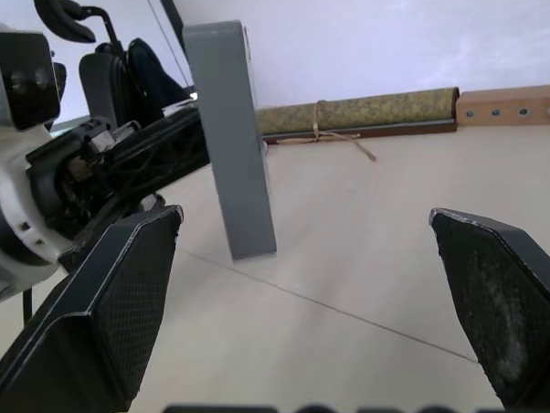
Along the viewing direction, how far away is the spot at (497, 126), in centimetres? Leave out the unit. 42.8
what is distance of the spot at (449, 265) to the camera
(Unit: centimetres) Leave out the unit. 9.3
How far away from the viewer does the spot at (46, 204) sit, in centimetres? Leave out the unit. 15.2
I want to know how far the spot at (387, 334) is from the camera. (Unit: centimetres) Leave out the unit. 26.0
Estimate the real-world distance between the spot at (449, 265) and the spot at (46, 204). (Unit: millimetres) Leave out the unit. 156
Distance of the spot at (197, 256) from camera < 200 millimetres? no
